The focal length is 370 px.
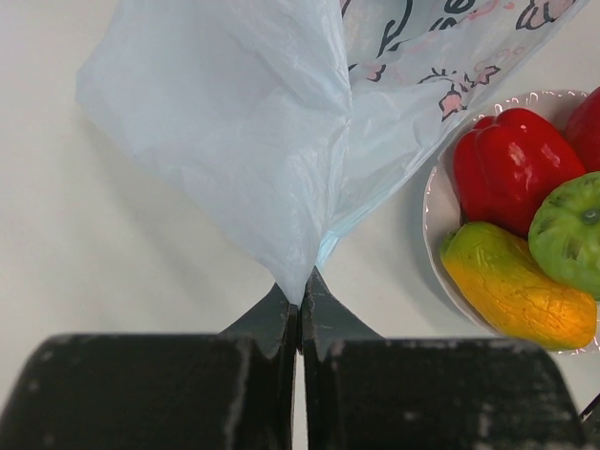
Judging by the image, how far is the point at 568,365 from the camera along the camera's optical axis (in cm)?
31.4

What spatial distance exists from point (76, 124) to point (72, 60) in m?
0.067

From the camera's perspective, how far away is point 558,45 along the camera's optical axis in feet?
1.118

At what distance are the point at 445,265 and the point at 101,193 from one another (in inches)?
12.34

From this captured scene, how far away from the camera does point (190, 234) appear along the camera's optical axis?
0.347 m

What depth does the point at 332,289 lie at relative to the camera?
33.4cm

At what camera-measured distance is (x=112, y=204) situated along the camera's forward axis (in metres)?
0.354

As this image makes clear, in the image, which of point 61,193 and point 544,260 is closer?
point 544,260

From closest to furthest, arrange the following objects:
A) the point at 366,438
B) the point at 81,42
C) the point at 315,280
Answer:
the point at 366,438, the point at 315,280, the point at 81,42

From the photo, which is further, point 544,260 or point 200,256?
point 200,256

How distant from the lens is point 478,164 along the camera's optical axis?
0.265 meters

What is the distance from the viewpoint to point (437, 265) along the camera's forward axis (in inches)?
11.34

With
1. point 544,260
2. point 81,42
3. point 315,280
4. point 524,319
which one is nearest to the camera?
point 315,280

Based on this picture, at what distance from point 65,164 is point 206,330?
8.30 inches

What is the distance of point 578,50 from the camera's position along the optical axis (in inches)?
13.34

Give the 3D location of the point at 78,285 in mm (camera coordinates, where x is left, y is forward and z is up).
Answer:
(207, 349, -56)

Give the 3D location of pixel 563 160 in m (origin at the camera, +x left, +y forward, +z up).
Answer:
(-0.178, 0.248, 0.043)

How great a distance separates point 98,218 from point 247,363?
0.368 metres

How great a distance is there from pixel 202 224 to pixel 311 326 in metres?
0.278

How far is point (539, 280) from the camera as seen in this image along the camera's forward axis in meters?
0.236

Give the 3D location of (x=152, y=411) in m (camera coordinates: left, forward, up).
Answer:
(0.012, 0.031, -0.016)

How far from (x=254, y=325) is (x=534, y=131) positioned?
25.1 cm

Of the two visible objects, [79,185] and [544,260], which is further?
[79,185]
